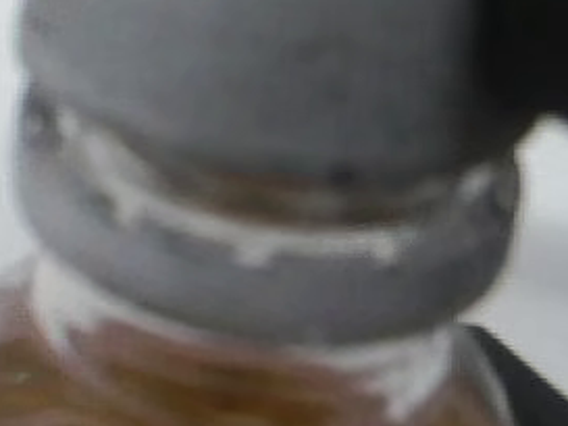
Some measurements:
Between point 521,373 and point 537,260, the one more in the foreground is point 521,373.
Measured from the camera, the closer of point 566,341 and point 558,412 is point 558,412.
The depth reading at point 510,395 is eleven centimetres.
